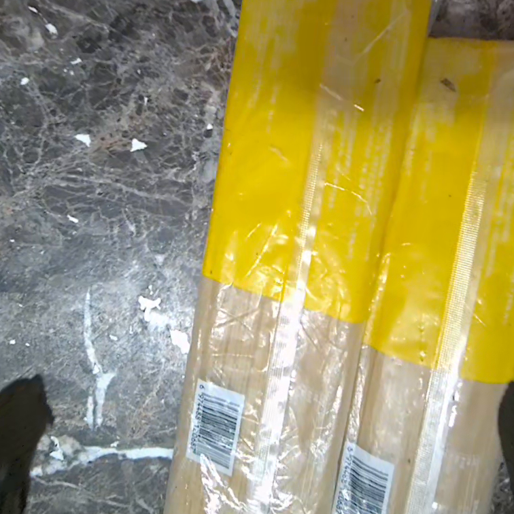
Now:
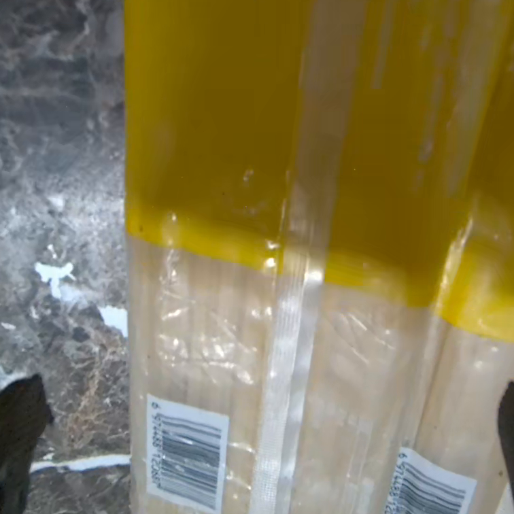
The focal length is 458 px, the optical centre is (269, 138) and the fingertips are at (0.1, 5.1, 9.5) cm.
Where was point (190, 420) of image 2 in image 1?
[221, 397]
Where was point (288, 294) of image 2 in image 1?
[284, 316]
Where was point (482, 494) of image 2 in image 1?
[398, 477]
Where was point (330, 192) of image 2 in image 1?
[309, 259]
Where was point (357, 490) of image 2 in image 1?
[318, 452]
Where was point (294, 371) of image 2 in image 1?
[285, 365]
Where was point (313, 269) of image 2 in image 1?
[298, 302]
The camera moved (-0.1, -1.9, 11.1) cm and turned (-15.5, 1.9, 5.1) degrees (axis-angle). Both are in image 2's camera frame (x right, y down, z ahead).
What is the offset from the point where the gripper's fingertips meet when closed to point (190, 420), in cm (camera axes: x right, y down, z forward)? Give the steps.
Match in image 1: (221, 397)
Lens distortion: small
With the camera's turn undone = (221, 397) rotated by (15.5, -1.9, -5.1) degrees = (227, 256)
Parallax in y = 256 − 420 = -164 px
Pixels from centre = 256 − 138 = 118 px
Depth = (focal length × move down − pixels from centre × move ahead) ÷ parallax = (458 × (-1.9) − 118 × 11.1) ÷ (-164) = (-870.2 − 1309.8) ÷ (-164) = -2180 ÷ (-164) = 13.3 cm
Right of the camera ≈ -2.3 cm
Down from the camera ≈ 7.6 cm
From the fingertips = (right, down, depth) − fingertips = (-2.3, 7.6, 13.3) − (0.1, 5.1, 9.5) = (-2.4, 2.5, 3.8) cm
Is that point where the fingertips would close? no
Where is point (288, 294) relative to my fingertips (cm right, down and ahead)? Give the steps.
Match in image 1: (284, 316)
Lens distortion: small, but non-square pixels can throw off triangulation
Depth by eye ≈ 11.0 cm
Right of the camera ≈ 0.5 cm
Down from the camera ≈ 3.5 cm
From the fingertips = (right, down, depth) − fingertips = (0.5, 3.5, 11.0) − (0.1, 5.1, 9.5) = (0.4, -1.6, 1.5) cm
Is that point where the fingertips would close? no
